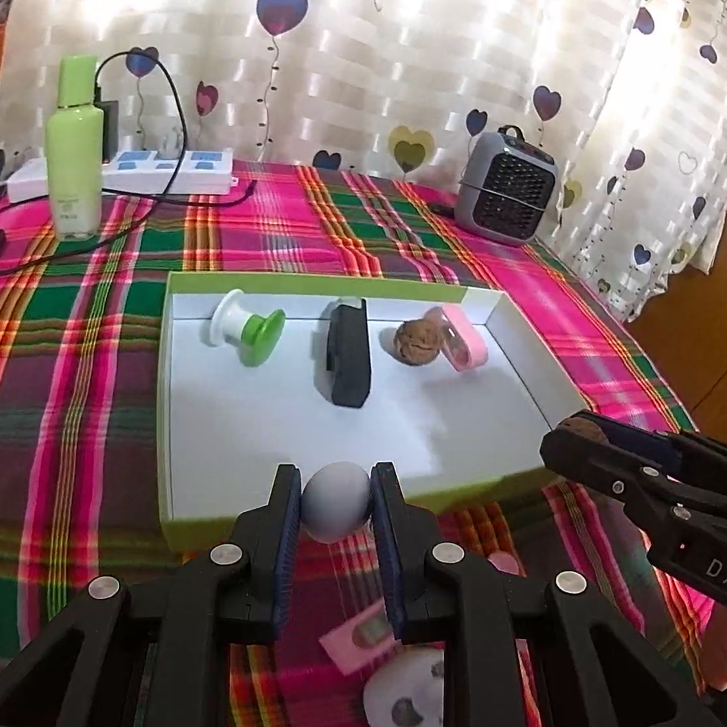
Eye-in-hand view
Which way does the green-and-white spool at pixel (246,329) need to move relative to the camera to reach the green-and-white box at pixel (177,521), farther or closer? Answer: closer
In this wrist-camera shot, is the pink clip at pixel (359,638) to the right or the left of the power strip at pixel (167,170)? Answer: right
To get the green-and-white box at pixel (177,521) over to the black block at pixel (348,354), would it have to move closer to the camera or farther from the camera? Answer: farther
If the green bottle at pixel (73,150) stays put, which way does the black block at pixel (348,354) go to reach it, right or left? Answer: left
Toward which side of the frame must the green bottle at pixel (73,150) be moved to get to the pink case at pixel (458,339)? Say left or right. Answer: right
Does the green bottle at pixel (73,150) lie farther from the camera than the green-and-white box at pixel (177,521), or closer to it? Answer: farther
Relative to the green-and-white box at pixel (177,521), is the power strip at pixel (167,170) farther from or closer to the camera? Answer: farther
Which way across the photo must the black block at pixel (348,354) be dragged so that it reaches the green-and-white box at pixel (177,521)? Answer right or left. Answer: left
